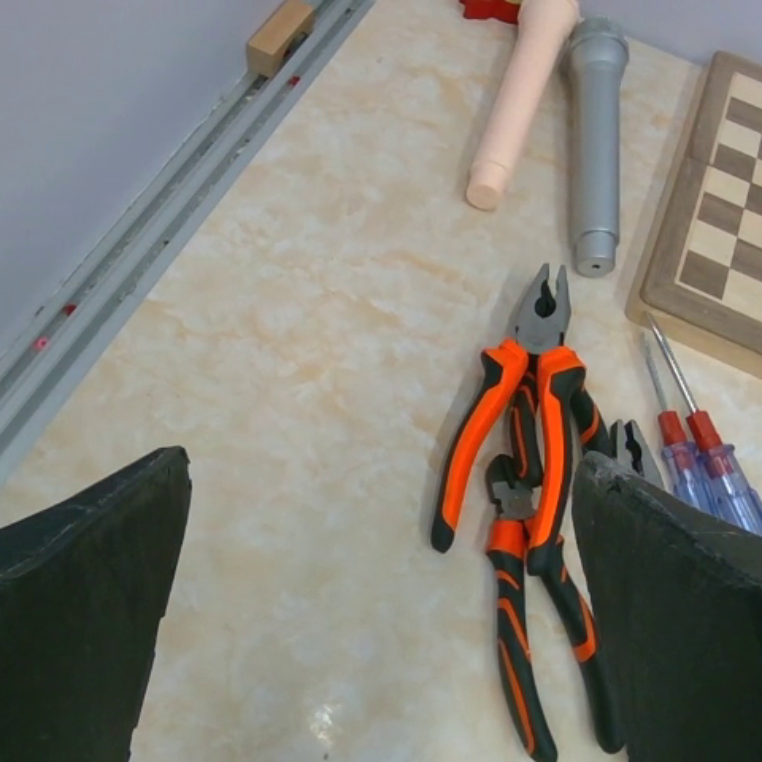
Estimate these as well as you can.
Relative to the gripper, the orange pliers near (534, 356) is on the right.
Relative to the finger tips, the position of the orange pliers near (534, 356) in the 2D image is higher.
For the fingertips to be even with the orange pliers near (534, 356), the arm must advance 19.3 centimeters.
